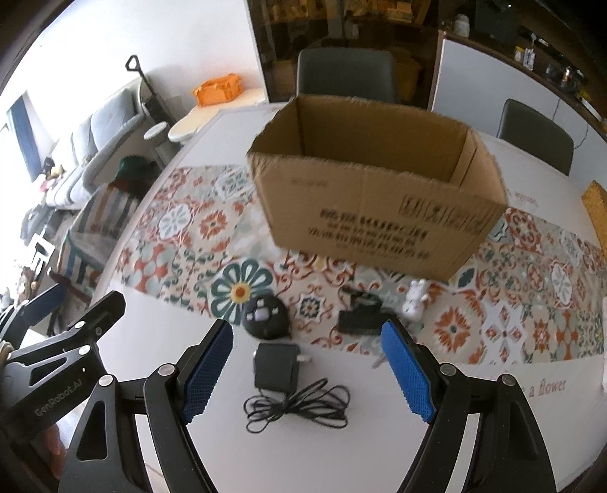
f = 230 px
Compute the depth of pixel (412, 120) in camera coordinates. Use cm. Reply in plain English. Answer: 22.6 cm, roughly.
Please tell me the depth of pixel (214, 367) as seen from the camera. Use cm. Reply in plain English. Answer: Roughly 8.6 cm from the viewpoint.
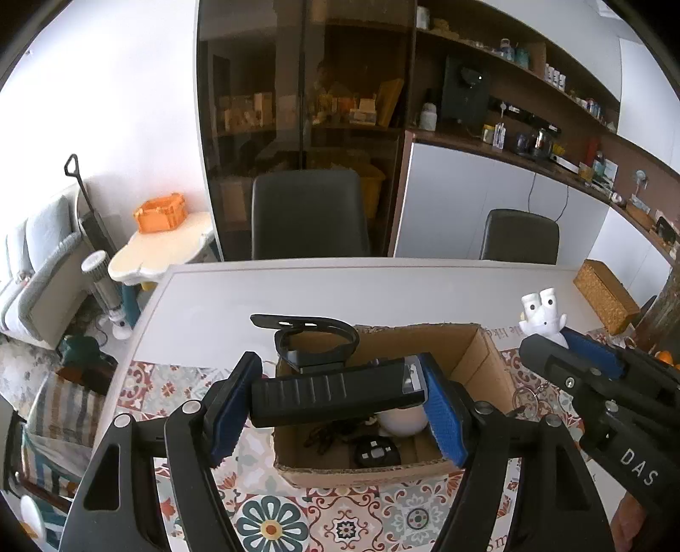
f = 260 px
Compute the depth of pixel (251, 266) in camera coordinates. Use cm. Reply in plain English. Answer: 59.4 cm, roughly.
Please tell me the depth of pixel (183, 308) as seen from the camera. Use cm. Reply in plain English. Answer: Roughly 47.9 cm from the viewpoint.
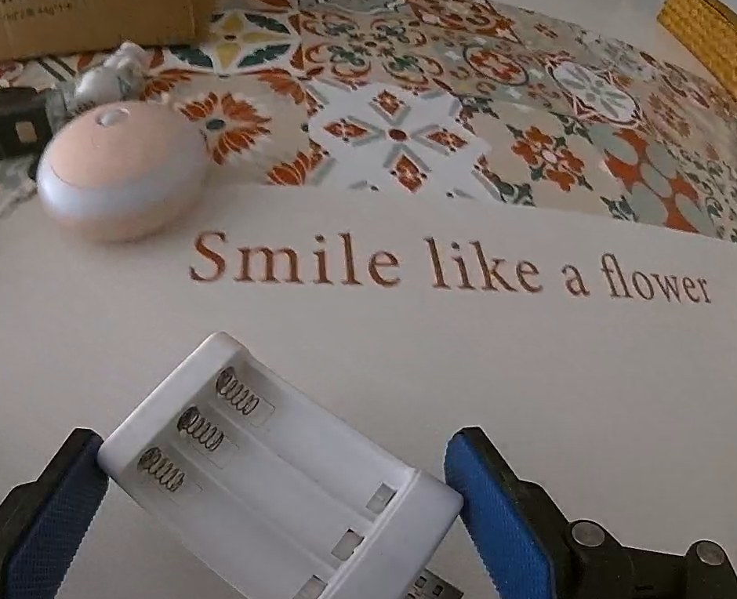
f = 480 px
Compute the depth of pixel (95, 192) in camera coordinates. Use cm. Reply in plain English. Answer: 14.9 cm, roughly.
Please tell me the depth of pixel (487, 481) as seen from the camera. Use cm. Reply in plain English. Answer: Roughly 9.6 cm from the viewpoint.
